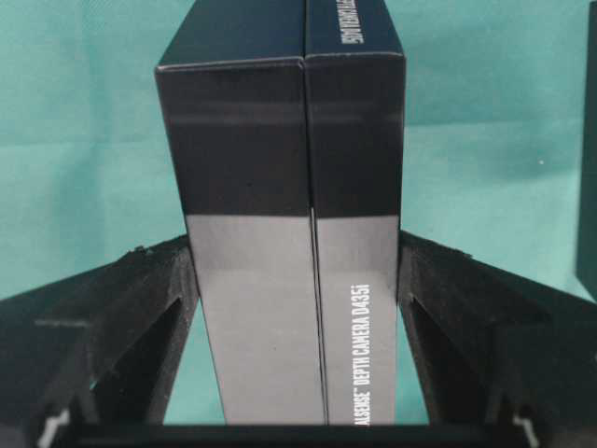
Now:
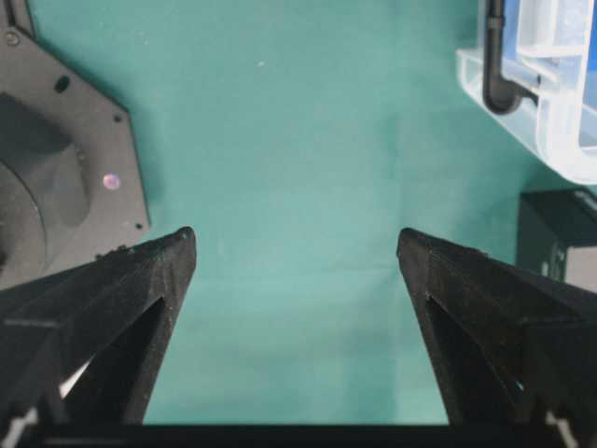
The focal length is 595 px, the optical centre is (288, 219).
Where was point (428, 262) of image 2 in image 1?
on the gripper
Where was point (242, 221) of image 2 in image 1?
out of view
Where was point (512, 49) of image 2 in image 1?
out of view
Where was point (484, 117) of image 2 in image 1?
out of view
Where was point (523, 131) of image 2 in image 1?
out of view
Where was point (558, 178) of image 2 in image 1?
out of view
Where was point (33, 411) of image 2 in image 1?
on the gripper
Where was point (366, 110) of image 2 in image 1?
out of view
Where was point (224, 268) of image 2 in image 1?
out of view
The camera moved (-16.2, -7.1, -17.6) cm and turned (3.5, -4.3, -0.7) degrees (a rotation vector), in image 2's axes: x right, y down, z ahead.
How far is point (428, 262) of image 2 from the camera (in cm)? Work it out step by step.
Match in image 1: it moves with the camera, so can't triangulate
Depth ≈ 13.6 cm
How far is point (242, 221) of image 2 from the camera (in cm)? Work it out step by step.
Match in image 1: out of view, so can't triangulate
Depth ≈ 44.3 cm
